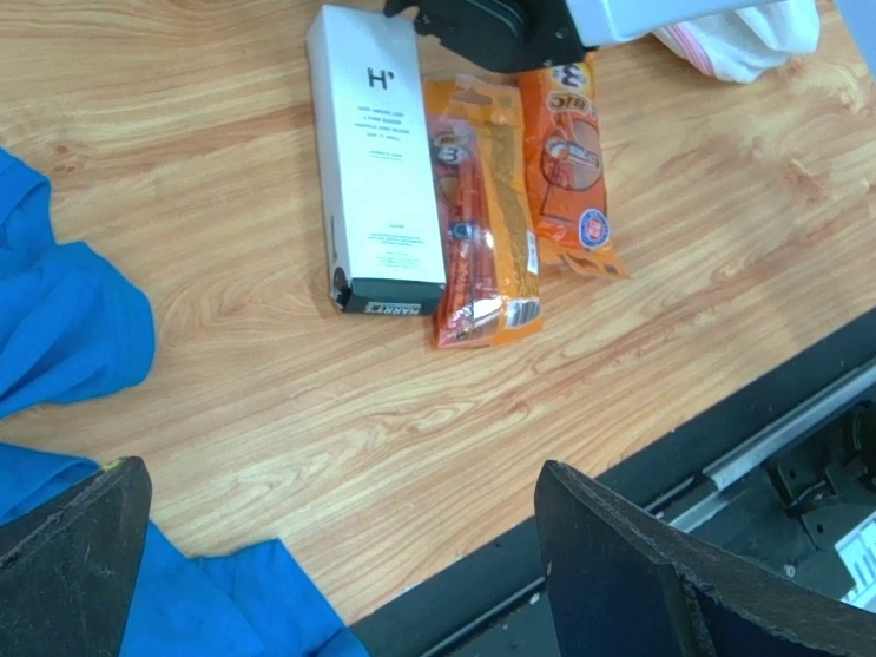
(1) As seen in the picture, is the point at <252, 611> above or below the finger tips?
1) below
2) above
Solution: 1) below
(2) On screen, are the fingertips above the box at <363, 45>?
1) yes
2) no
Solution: 2) no
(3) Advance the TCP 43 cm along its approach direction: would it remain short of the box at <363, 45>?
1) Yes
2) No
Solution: 2) No
